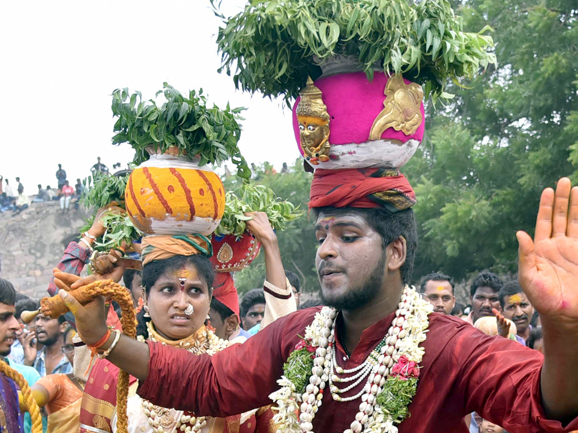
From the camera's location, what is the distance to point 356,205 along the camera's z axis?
306 cm

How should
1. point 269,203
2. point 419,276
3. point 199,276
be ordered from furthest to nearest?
point 419,276 → point 269,203 → point 199,276

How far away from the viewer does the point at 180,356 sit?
3.17m

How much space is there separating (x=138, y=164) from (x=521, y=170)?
1199 cm

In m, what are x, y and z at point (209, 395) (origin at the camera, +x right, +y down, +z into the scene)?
(-0.33, 0.73, 3.17)

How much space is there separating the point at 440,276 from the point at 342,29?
17.3ft

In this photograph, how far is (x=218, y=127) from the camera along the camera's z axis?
13.3ft

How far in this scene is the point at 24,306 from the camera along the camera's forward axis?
25.8ft

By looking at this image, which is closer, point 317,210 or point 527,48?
point 317,210

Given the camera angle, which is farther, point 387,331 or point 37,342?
point 37,342

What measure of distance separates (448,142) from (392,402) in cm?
1440

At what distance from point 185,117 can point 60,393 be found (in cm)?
235

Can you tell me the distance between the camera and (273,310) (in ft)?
15.3

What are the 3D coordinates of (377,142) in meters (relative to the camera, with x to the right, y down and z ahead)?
(0.35, -0.29, 3.09)

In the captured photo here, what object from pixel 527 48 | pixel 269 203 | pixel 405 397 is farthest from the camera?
pixel 527 48

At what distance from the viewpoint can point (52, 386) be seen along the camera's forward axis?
5145 millimetres

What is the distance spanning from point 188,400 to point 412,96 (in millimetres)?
1533

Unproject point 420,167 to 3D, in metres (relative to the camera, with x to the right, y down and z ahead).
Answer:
(3.19, -1.18, 18.83)

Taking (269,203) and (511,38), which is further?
(511,38)

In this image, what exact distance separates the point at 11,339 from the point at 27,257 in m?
30.2

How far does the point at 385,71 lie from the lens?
308cm

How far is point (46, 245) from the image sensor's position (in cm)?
3262

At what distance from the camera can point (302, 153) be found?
3.24 meters
